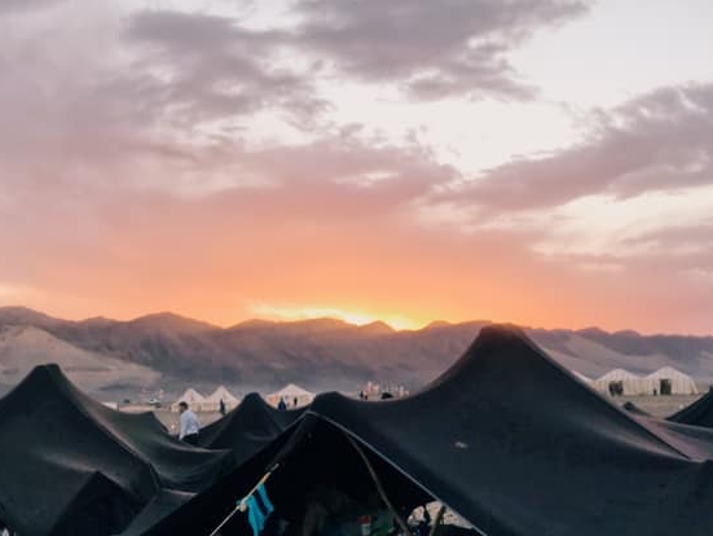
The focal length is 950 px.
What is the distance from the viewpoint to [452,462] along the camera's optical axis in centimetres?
1029

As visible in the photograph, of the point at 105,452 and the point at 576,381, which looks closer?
the point at 576,381

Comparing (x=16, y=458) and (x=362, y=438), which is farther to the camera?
(x=16, y=458)

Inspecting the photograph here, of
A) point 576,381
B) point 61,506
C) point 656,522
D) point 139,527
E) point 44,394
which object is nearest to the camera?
point 656,522

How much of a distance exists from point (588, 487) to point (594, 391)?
189cm

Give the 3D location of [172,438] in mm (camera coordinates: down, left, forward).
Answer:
(3861, 4110, 21713)

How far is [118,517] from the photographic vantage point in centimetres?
1620

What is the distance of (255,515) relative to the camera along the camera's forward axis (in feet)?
36.7

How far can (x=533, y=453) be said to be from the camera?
10549mm

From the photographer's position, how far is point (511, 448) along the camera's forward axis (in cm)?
1066

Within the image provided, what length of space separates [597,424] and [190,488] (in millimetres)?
8134

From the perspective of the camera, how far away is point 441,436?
35.4 ft

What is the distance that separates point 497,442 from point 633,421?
1785mm

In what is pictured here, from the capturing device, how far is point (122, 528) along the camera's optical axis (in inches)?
635

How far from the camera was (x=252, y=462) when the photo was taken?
457 inches

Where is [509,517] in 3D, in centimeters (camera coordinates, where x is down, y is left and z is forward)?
(256, -156, 947)

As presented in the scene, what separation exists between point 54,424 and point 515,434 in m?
10.7

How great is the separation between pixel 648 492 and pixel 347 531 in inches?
200

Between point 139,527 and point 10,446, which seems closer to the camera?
point 139,527

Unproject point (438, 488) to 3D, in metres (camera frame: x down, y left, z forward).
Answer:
(2.32, -0.85, 9.77)

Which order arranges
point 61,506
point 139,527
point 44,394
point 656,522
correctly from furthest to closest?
point 44,394, point 61,506, point 139,527, point 656,522

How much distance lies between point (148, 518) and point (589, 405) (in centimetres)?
648

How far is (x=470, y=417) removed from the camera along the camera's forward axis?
36.7ft
